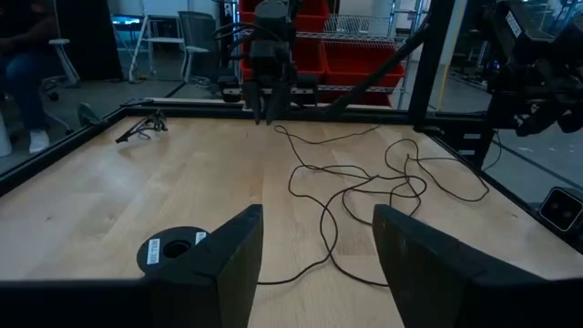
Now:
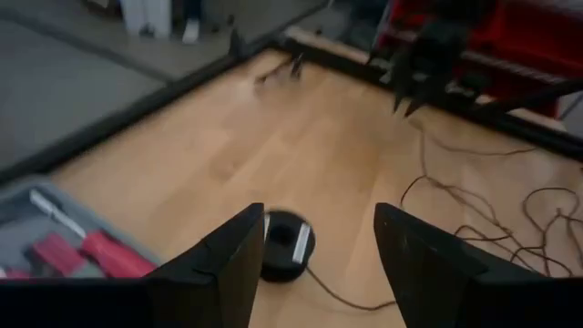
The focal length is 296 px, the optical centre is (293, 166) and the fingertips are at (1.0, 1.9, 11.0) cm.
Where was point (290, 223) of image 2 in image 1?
[183, 233]
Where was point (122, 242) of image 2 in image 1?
out of view
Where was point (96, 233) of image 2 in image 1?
out of view
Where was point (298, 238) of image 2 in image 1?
[195, 242]
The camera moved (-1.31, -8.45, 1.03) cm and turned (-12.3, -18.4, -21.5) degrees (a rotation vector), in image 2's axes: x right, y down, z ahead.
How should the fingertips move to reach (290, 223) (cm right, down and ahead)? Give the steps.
Same point in image 1: (183, 233)
Lens distortion: small
Without the rotation = (183, 233) rotated by (12.3, 18.4, 21.5) degrees = (278, 143)
Shift in y = 143 - 223 = -80 px
Pixels from centre = 143 - 166 = -23 px
Depth = (focal length * move down - pixels from centre * move ahead) / shift = (296 * (-8.45) - (-23) * 1.03) / (-80) = (-2501.2 - (-23.69)) / (-80) = -2477.51 / (-80) = 31.0 cm
Right of the camera = (x - centre x) * depth / focal length = (290 - 293) * 31.0 / 296 = -0.3 cm
Down from the camera = (y - centre y) * depth / focal length = (223 - 166) * 31.0 / 296 = 6.0 cm
From the fingertips = (right, down, depth) - fingertips = (-0.3, 6.0, 31.0) - (1.0, 1.9, 11.0) = (-1.3, 4.1, 20.0) cm
Between the fingers? no
